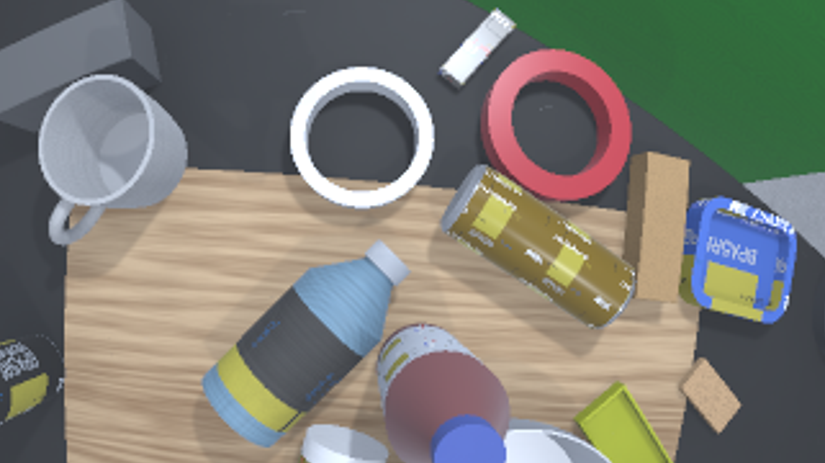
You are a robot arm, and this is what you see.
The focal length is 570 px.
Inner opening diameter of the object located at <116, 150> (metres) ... 0.07
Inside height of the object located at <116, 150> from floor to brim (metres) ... 0.08
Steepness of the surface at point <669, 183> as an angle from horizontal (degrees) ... 0
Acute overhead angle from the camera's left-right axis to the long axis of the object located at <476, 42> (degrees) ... 50
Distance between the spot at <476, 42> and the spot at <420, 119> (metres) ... 0.08
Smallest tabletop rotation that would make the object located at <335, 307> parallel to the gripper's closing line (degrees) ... 45
